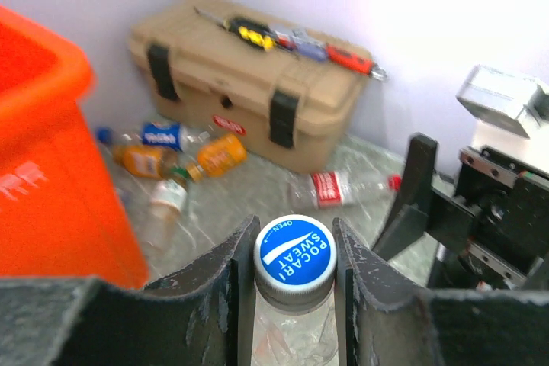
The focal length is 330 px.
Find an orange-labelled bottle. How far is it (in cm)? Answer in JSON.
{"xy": [223, 154], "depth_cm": 64.3}
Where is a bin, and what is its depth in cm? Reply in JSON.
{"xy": [61, 232], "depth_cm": 31.7}
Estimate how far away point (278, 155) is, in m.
0.682
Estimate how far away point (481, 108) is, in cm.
20.2
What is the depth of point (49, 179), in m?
0.279
